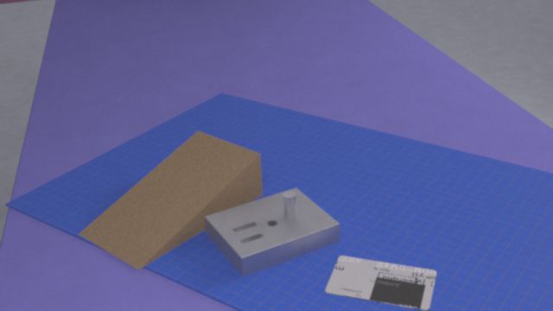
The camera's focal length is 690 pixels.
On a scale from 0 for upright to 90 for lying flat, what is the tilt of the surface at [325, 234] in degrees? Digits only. 1
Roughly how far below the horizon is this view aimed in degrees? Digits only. 27
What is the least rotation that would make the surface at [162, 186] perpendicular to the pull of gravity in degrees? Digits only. 16
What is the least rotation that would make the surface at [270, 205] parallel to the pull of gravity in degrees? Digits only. 90
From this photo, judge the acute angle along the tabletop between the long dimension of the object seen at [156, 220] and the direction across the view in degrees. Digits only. 49
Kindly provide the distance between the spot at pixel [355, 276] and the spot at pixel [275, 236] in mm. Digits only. 80
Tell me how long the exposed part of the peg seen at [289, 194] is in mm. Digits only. 24
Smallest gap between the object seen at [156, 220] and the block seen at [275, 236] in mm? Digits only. 6
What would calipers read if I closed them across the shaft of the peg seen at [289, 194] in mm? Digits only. 12
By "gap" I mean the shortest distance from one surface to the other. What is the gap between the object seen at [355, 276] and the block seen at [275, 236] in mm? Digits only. 20
